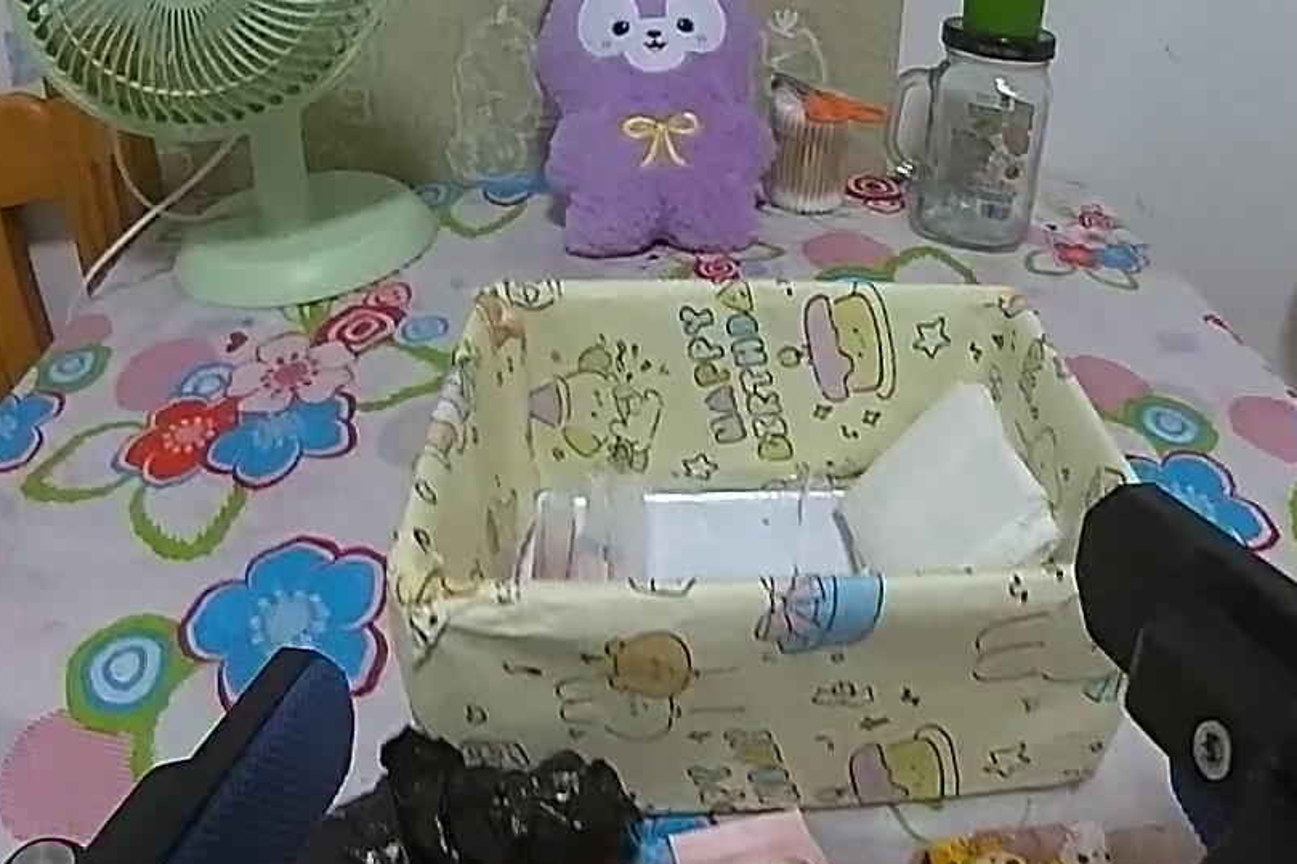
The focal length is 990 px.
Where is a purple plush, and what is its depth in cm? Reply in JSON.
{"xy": [661, 149], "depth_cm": 57.2}
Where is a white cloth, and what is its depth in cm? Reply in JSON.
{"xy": [946, 497], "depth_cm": 31.3}
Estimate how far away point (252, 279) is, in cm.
52.7
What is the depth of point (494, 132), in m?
0.687
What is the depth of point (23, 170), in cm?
58.4
